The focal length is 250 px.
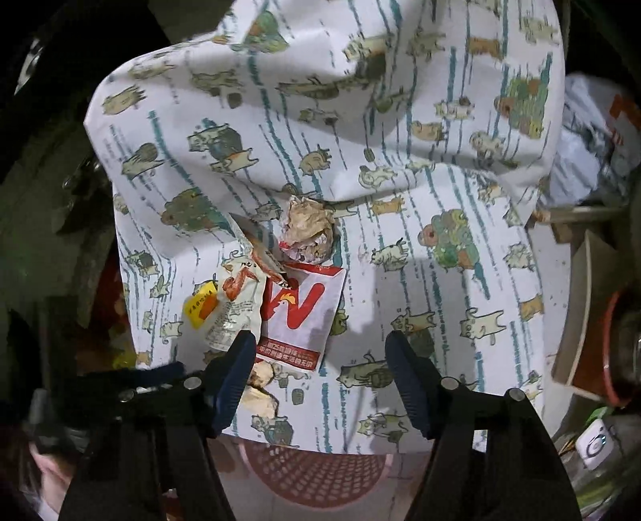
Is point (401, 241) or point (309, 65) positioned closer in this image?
point (309, 65)

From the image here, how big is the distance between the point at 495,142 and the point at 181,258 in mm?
455

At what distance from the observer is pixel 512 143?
189 millimetres

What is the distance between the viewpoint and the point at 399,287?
24.2 centimetres

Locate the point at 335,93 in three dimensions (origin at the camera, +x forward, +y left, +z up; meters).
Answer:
(0.167, -0.012, 0.148)

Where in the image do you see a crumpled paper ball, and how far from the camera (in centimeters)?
[306, 230], 23.3 centimeters

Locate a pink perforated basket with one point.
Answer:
(313, 472)

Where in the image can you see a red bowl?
(623, 354)

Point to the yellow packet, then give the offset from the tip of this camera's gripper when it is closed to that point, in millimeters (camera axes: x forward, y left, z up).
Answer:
[200,306], offset (158, 155, -11)

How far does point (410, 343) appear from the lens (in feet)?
0.711

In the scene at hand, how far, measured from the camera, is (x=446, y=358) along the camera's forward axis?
0.658 feet

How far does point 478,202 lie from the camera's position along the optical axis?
9.79 inches

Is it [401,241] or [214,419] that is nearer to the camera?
[214,419]

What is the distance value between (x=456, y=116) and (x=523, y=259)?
0.576ft

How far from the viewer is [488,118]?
184mm

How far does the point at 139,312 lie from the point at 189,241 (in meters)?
0.167

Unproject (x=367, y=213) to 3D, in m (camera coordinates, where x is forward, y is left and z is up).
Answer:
(0.285, -0.057, 0.067)

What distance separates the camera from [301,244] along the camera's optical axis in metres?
0.243

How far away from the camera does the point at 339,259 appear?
272 mm

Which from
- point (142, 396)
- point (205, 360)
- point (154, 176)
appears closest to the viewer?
point (142, 396)

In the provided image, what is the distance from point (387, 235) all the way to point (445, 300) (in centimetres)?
9.7
